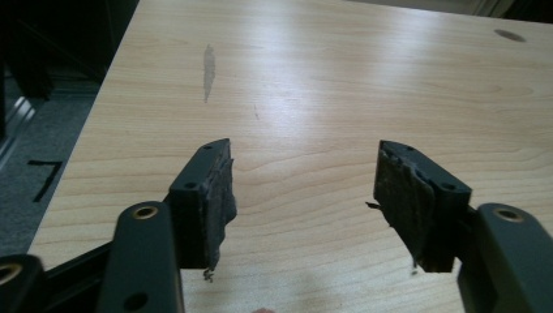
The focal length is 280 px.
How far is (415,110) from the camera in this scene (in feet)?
0.785

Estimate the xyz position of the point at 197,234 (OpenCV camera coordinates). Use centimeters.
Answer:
(-2.0, 2.0, 7.2)

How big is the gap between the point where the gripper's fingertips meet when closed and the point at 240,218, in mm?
48

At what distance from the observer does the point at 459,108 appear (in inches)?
9.95

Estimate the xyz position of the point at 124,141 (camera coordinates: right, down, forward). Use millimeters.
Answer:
(-88, -9, 163)

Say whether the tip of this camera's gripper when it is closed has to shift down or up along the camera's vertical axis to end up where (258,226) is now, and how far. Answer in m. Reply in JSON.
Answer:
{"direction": "down", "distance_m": 0.032}

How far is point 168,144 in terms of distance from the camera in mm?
167

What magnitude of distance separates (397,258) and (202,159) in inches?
4.25

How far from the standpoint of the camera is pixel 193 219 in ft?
0.231

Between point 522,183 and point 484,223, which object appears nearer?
point 484,223

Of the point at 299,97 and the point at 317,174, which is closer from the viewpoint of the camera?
the point at 317,174

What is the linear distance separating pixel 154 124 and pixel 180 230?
0.124 m

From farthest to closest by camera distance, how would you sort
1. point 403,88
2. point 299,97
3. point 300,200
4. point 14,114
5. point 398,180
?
1. point 14,114
2. point 403,88
3. point 299,97
4. point 300,200
5. point 398,180

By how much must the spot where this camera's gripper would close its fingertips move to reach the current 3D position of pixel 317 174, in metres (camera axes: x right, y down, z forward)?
(0.014, 0.008, 0.057)

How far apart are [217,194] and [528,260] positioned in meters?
0.070

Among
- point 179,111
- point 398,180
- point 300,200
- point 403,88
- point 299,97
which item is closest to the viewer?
point 398,180

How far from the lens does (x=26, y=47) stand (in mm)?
940

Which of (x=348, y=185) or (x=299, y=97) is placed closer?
(x=348, y=185)

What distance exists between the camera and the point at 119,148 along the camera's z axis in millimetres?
159

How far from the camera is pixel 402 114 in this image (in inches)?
9.12

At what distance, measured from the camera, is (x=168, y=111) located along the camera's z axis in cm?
18.8

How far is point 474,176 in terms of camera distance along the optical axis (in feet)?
0.622

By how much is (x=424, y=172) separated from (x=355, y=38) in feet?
0.971

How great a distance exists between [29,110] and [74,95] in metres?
0.148

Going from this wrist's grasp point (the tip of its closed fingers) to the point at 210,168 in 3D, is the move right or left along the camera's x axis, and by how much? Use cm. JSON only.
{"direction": "left", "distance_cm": 2.8}

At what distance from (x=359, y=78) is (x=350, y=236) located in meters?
0.169

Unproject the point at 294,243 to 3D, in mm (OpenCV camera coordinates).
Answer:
(8, 41, 134)
